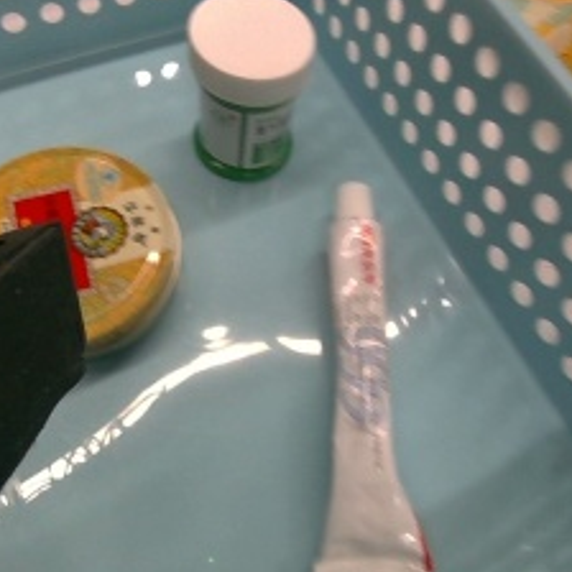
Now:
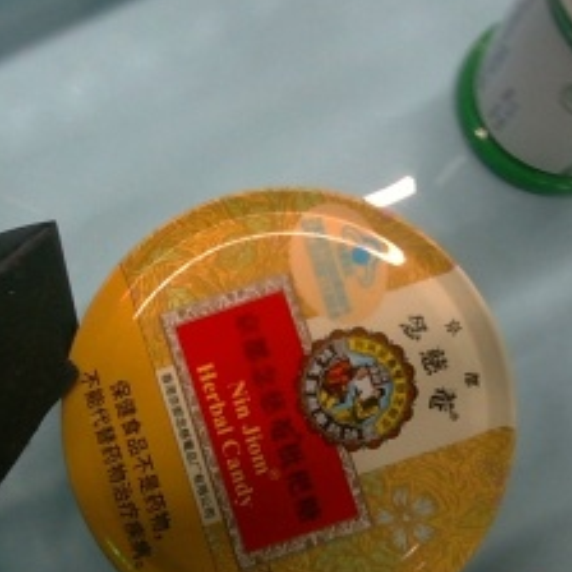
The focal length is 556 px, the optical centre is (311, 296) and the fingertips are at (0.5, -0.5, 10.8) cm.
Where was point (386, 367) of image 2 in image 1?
[114, 223]
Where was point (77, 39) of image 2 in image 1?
out of view
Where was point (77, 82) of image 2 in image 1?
out of view
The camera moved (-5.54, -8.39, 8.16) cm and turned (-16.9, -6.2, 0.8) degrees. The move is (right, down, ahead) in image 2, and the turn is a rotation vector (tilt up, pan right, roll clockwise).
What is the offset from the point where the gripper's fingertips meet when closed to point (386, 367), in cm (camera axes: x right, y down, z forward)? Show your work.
In image 1: (114, 223)
Lens distortion: small
Without the rotation = (114, 223) rotated by (16.9, 6.2, -0.8) degrees = (164, 52)
Shift in y = 52 − 367 = -315 px
Pixels from centre = 52 − 296 = -244 px
Depth = (focal length × move down − pixels from centre × move ahead) / shift = (556 × (-8.39) − (-244) × 8.16) / (-315) = (-4664.84 − (-1991.04)) / (-315) = -2673.8 / (-315) = 8.5 cm
Right of the camera = (x − centre x) × depth / focal length = (386 − 311) × 8.5 / 556 = 1.1 cm
Down from the camera = (y − centre y) × depth / focal length = (367 − 296) × 8.5 / 556 = 1.1 cm
Offset = (right, down, depth) − fingertips = (1.1, 1.1, 8.5) − (0.5, -0.5, 10.8) = (0.6, 1.6, -2.3) cm
Would closing now pinch that exact spot? maybe
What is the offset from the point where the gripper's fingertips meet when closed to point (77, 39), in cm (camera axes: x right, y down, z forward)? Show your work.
In image 1: out of view, so can't triangulate
Estimated depth ≈ 12.1 cm
Right of the camera = (x − centre x) × depth / focal length = (77 − 311) × 12.1 / 556 = -5.1 cm
Down from the camera = (y − centre y) × depth / focal length = (39 − 296) × 12.1 / 556 = -5.6 cm
Offset = (right, down, depth) − fingertips = (-5.1, -5.6, 12.1) − (0.5, -0.5, 10.8) = (-5.6, -5.1, 1.3) cm
Would closing now pinch that exact spot? no
